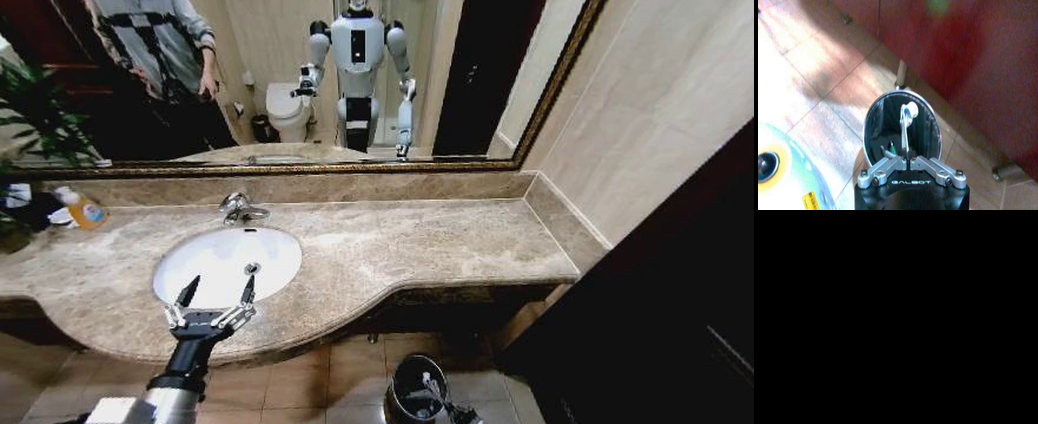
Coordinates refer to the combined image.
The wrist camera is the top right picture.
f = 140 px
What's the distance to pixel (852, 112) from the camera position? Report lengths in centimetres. ~73.3 centimetres
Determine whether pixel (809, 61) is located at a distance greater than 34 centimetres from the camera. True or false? true
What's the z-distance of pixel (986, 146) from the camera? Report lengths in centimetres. ~74.8 centimetres
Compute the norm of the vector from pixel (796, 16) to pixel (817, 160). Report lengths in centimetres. ~74.6 centimetres
